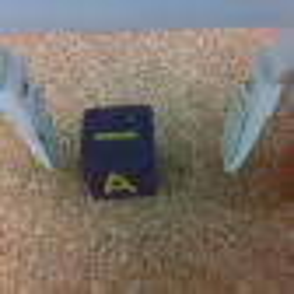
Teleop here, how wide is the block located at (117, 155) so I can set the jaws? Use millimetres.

32 millimeters

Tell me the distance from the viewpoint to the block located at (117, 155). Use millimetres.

168 millimeters

